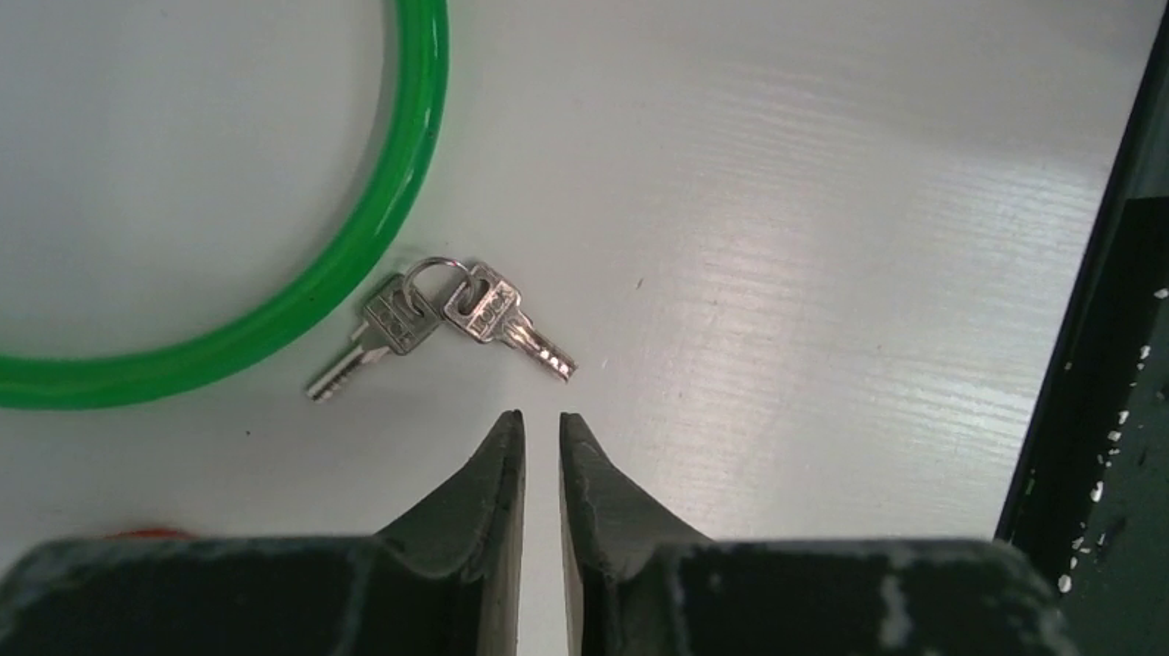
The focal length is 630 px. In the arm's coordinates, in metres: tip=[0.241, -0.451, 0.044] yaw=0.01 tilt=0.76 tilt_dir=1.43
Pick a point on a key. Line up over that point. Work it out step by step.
Key: at (491, 318)
Spot straight below the gripper: (528, 400)
Gap right in the picture ~ -0.010 m
Gap up in the picture ~ 0.023 m
Picture right, in the arm's axes = (cos(yaw), sin(yaw)) = (cos(0.01), sin(0.01)) = (1.000, 0.010)
Picture up, in the arm's axes = (-sin(yaw), cos(yaw)) = (-0.010, 1.000)
Move = gap right * picture right + gap up * picture up = -0.010 * (1.000, 0.010) + 0.023 * (-0.010, 1.000) = (-0.010, 0.023) m
Target = tip + move = (0.241, -0.451) + (-0.010, 0.023) = (0.231, -0.428) m
Length of the move = sqrt((-0.010)**2 + 0.023**2) = 0.025 m
Lined up to begin with (within 0.02 m)? 0.025 >= 0.02, so no
